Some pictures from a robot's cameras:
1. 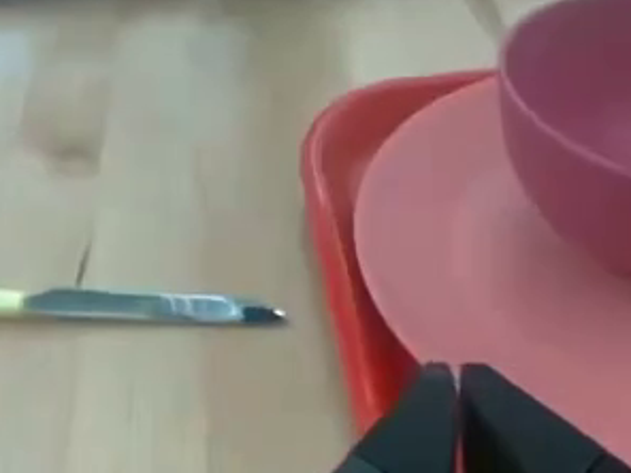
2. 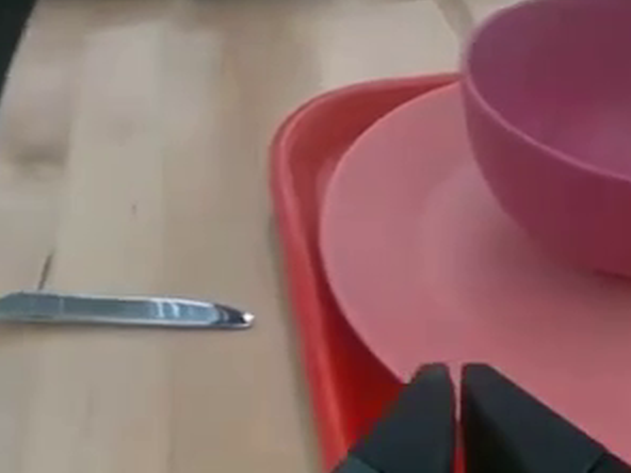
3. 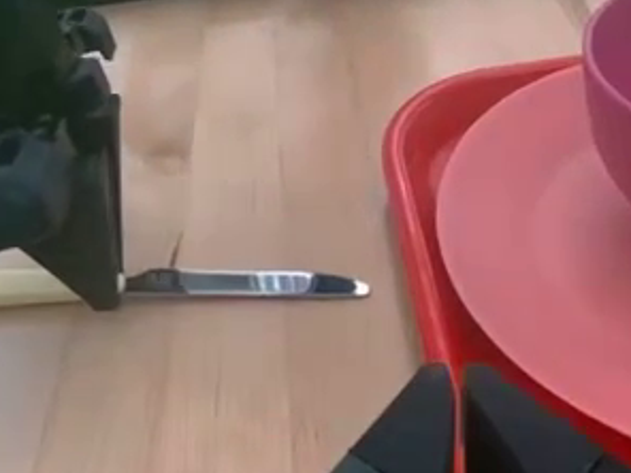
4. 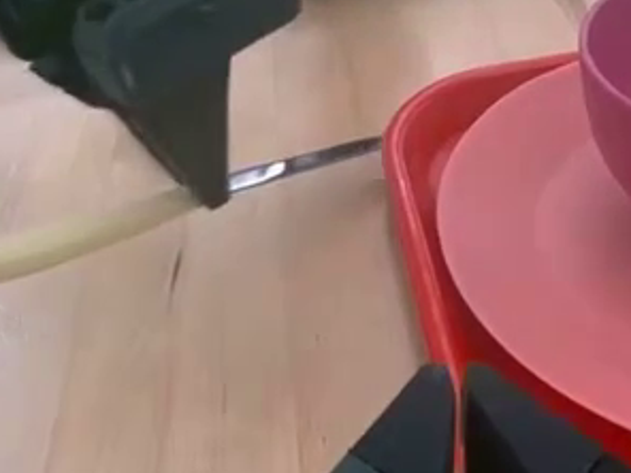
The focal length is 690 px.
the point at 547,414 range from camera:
8.4 cm
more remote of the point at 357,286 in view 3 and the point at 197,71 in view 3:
The point at 197,71 in view 3
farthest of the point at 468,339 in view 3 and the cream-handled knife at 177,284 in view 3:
The cream-handled knife at 177,284 in view 3
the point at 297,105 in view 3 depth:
40.7 cm
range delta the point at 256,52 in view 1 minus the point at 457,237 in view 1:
14.3 cm
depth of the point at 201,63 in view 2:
44.5 cm
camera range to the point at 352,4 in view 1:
48.8 cm
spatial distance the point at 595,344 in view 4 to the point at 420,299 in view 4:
6.6 cm
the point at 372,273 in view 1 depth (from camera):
27.2 cm
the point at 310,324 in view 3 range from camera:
28.5 cm
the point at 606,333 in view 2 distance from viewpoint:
26.1 cm
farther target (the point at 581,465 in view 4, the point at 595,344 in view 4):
The point at 595,344 in view 4
